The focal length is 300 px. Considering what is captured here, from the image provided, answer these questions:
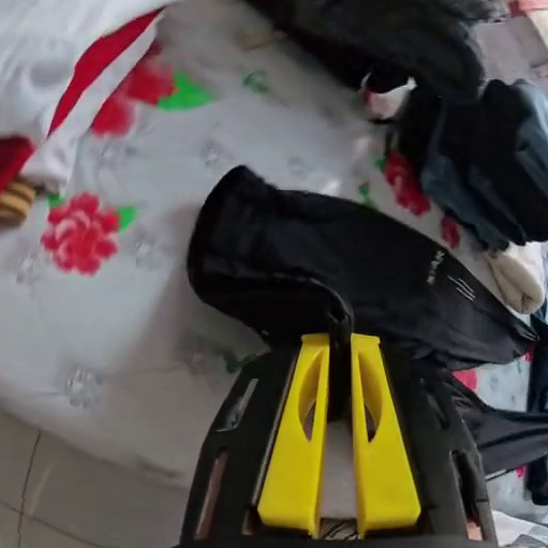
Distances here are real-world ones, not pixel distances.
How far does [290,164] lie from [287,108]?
0.10m

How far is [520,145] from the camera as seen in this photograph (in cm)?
37.6

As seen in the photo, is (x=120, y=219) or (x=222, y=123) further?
(x=222, y=123)

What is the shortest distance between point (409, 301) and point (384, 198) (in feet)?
0.63

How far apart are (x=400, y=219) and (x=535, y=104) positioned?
1.142 ft

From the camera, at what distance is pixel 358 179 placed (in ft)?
1.61

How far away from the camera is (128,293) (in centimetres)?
29.2

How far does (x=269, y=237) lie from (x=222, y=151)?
0.13 m

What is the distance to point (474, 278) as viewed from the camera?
22.76 inches

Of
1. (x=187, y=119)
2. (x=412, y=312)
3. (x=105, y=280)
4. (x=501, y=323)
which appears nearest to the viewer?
(x=105, y=280)

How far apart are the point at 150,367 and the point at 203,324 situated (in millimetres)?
71

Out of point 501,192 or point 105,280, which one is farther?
point 501,192

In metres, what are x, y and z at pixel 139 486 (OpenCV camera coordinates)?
(-0.153, 0.205, 0.249)

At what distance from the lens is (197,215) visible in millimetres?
346

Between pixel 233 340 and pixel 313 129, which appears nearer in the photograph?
pixel 233 340

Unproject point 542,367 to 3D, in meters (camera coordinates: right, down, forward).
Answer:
(0.956, 0.302, 0.750)

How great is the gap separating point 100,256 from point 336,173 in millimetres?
351

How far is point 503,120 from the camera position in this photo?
405 mm

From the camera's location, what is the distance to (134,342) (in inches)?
11.11

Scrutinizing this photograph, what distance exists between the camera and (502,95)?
41.8 centimetres

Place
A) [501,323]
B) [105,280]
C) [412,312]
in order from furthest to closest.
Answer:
[501,323] → [412,312] → [105,280]

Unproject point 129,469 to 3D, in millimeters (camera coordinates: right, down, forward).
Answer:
(-160, 184, 250)

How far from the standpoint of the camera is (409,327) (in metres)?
0.45
